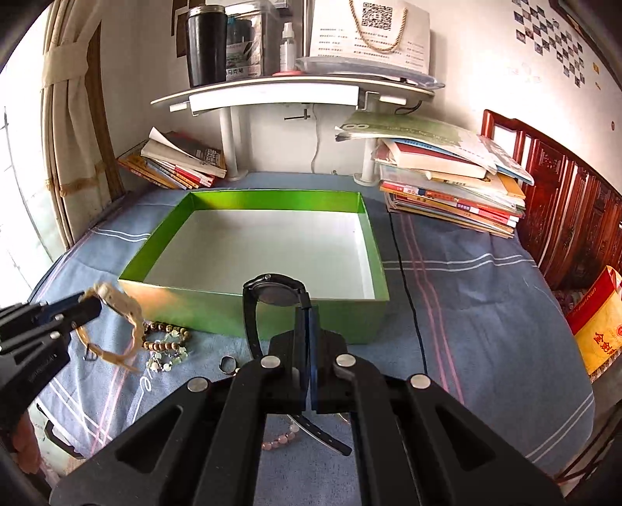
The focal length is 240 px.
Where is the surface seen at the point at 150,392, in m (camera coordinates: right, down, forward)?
(-0.161, 0.143, 0.175)

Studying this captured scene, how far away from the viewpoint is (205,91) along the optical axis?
0.869 ft

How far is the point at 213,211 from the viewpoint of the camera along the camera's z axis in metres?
0.370

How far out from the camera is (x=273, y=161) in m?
0.618

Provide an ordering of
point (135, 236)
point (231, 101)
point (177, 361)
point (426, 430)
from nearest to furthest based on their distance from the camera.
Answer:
point (426, 430) → point (177, 361) → point (231, 101) → point (135, 236)

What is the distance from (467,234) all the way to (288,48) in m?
0.475

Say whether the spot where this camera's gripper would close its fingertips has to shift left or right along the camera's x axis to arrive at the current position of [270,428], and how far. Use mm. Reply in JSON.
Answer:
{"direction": "left", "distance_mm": 33}

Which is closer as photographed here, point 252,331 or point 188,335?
point 252,331

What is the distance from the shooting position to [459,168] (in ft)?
1.045

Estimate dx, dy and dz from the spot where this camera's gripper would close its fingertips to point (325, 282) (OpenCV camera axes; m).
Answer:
(0.022, 0.000, 0.170)

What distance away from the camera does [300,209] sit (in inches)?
14.16

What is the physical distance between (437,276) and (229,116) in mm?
544

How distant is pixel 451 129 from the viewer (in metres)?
0.351

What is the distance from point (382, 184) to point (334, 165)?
21.3 cm

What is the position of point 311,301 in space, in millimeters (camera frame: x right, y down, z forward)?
(4, 38, 187)

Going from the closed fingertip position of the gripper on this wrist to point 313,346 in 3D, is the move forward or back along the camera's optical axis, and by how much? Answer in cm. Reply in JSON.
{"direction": "back", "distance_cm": 4.0}

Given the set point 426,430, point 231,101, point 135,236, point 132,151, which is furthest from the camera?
point 132,151

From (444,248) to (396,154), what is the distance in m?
0.168

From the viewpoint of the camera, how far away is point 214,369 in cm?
20.7

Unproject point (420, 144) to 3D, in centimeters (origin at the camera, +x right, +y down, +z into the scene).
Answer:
(17.8, -17.2, 32.1)

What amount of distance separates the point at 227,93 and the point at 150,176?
0.377 meters

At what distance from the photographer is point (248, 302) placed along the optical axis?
0.142 m

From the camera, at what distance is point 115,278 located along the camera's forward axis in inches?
11.64

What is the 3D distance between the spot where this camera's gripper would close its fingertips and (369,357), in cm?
12.9

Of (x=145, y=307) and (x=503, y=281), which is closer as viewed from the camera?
(x=145, y=307)

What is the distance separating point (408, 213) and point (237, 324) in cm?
34.7

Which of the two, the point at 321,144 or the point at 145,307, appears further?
the point at 321,144
